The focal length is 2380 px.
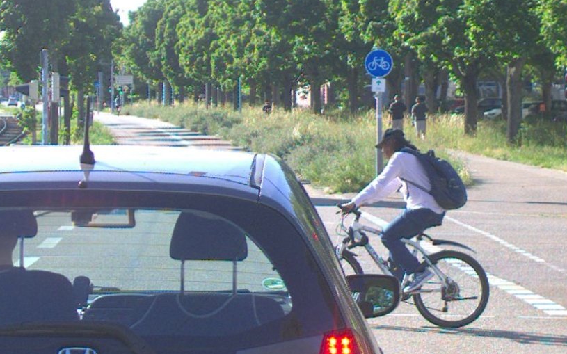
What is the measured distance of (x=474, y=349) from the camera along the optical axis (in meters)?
18.5

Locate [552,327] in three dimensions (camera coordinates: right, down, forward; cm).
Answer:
(232, 129, 2069)

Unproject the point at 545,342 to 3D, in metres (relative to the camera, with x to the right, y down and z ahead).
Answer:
(2.12, 1.33, 19.33)

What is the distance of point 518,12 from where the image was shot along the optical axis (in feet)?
217

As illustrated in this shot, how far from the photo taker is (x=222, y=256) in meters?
7.26

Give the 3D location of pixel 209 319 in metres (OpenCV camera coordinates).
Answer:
(-0.22, 0.42, 7.14)

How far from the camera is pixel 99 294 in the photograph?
8.24 m

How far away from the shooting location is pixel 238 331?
7178 mm

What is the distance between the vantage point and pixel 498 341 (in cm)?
1927

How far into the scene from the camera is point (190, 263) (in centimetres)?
693

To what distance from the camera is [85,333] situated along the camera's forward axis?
292 inches

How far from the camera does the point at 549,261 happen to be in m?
30.6
